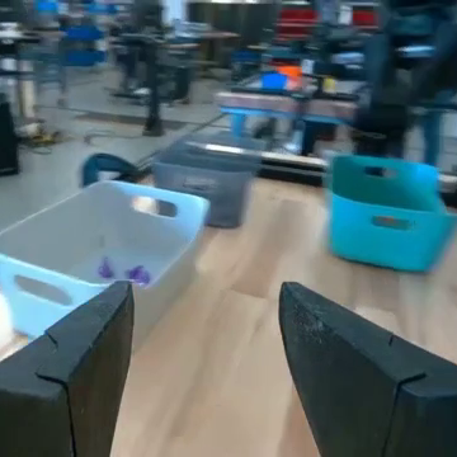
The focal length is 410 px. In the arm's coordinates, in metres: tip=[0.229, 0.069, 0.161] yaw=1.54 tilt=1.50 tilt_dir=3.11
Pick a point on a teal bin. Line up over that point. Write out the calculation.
Teal bin: at (391, 226)
Going straight down, the gripper lands: below the picture
Error right in the picture: about 0.231 m
Error up in the picture: about 0.326 m
Picture right, in the arm's axes = (cos(yaw), sin(yaw)) = (cos(1.54), sin(1.54)) = (0.031, 1.000)
Picture up, in the arm's axes = (-sin(yaw), cos(yaw)) = (-1.000, 0.031)
Move = error right * picture right + error up * picture up = 0.231 * (0.031, 1.000) + 0.326 * (-1.000, 0.031) = (-0.319, 0.241) m
Target = tip + move = (0.229, 0.069) + (-0.319, 0.241) = (-0.090, 0.310) m
Distance to move = sqrt((-0.319)^2 + 0.241^2) = 0.400 m
Lined up before the move (within 0.02 m)? 0.400 >= 0.02, so no
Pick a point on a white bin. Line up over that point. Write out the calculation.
White bin: at (47, 253)
Going straight down, the gripper lands: below the picture
Error right in the picture: about -0.137 m
Error up in the picture: about 0.276 m
Picture right, in the arm's axes = (cos(yaw), sin(yaw)) = (cos(1.54), sin(1.54)) = (0.031, 1.000)
Picture up, in the arm's axes = (-sin(yaw), cos(yaw)) = (-1.000, 0.031)
Move = error right * picture right + error up * picture up = -0.137 * (0.031, 1.000) + 0.276 * (-1.000, 0.031) = (-0.280, -0.128) m
Target = tip + move = (0.229, 0.069) + (-0.280, -0.128) = (-0.051, -0.059) m
Distance to move = sqrt((-0.280)^2 + (-0.128)^2) = 0.308 m
Lined up before the move (within 0.02 m)? 0.308 >= 0.02, so no
